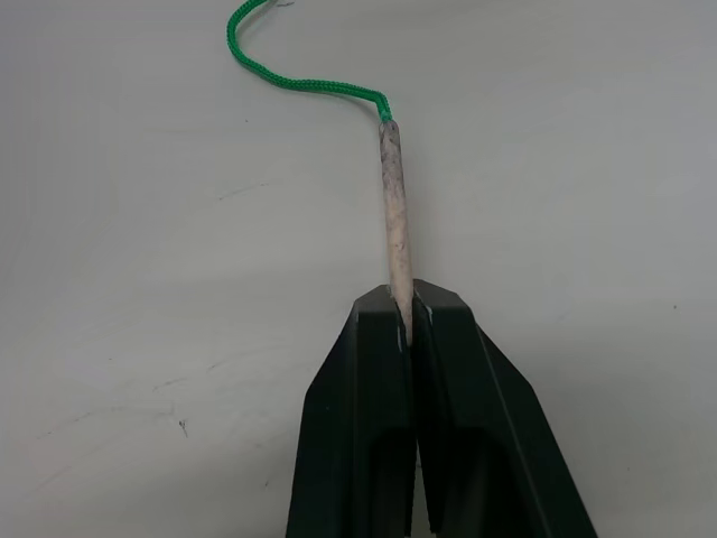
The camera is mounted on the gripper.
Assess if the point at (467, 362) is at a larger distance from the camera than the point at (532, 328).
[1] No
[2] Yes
[1] No
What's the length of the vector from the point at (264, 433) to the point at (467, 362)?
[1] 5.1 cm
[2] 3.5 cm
[1] 5.1 cm
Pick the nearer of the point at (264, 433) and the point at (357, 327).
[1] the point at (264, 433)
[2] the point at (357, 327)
[2] the point at (357, 327)
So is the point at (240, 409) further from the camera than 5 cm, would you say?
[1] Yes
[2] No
[1] Yes
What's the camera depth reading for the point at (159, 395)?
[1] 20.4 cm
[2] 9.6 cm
[2] 9.6 cm
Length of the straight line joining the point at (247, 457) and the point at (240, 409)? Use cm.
1.0 cm
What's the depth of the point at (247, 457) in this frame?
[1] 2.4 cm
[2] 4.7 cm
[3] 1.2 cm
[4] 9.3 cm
[4] 9.3 cm
